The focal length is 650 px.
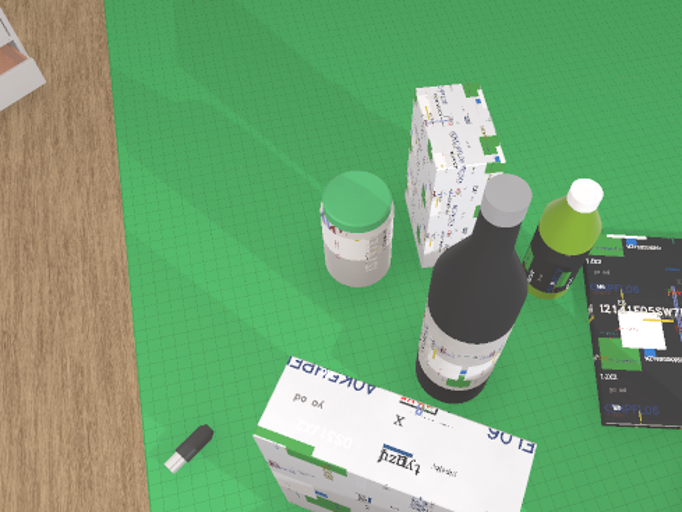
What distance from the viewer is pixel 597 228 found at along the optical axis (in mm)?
599

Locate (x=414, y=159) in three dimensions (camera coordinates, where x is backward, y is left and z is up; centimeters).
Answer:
(-67.2, -7.7, 10.0)

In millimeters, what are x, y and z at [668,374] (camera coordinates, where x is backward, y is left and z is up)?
(-632, -336, -121)

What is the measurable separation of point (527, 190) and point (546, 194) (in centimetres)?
39.1

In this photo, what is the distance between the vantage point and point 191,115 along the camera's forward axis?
845 millimetres

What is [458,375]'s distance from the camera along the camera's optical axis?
57.2 cm

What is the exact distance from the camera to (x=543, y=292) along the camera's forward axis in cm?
68.3

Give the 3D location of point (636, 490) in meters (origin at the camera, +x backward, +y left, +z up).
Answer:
(-0.587, -0.281, -0.223)

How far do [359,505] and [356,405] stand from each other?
11.1cm

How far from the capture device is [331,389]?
421mm

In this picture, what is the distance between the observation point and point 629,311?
670 mm

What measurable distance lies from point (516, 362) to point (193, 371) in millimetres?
330

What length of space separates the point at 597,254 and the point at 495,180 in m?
0.361

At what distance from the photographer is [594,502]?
22.96 inches

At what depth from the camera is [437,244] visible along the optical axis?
26.80 inches

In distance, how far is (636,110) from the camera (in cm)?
83.4
